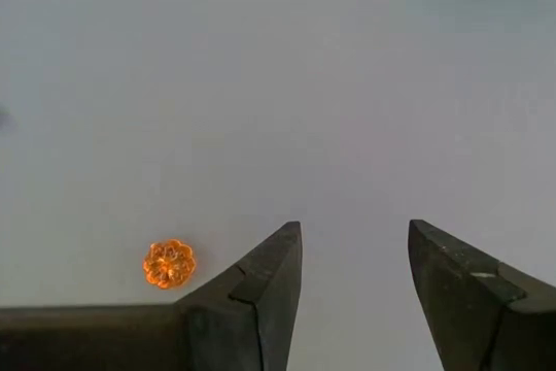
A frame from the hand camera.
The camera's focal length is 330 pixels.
<question>How far sideways must you move the gripper to be aligned with the orange pumpkin?
A) right by 84 millimetres
B) left by 84 millimetres</question>
<answer>B)</answer>
<question>In the gripper's frame, what's the up/down move from the current aim to the orange pumpkin?
A) up by 35 millimetres
B) down by 35 millimetres</question>
<answer>B)</answer>
<question>What is the forward (approach-axis) distance from the jaw tips to the orange pumpkin?
A) 20 millimetres
B) 40 millimetres</question>
<answer>B)</answer>
